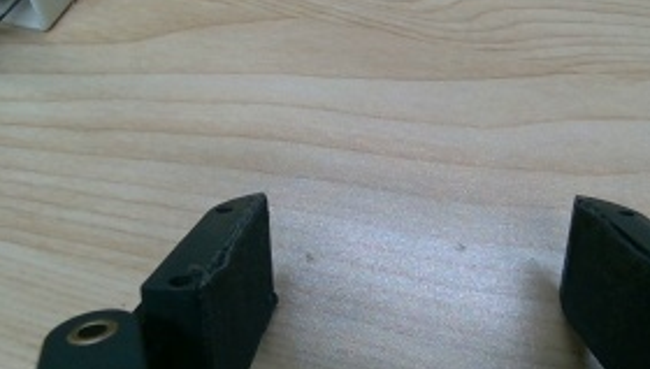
Measure pixel (367, 344) to pixel (530, 31), straight line. Measure in centimeters. Format: JSON
Answer: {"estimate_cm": 10.1}
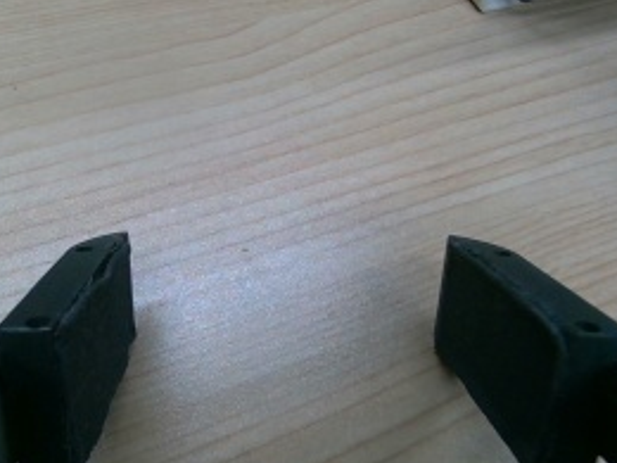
Measure pixel (191, 373) to pixel (501, 357), straight line. Measure in centimeters. Format: JSON
Answer: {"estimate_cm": 5.8}
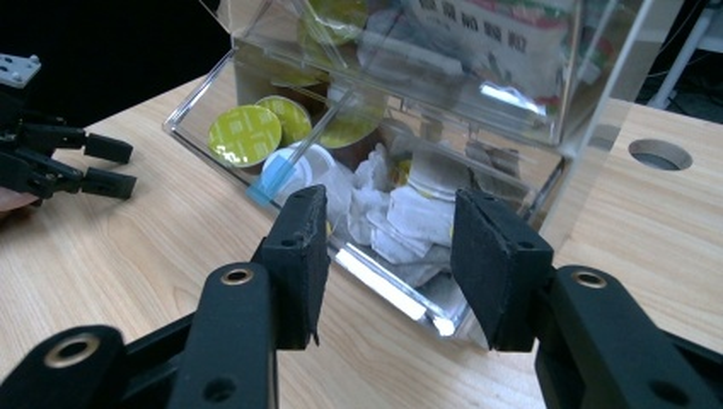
Measure pixel (679, 17) to pixel (140, 126), straight line. Measure in centimeters. Format: JSON
Answer: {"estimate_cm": 195.7}
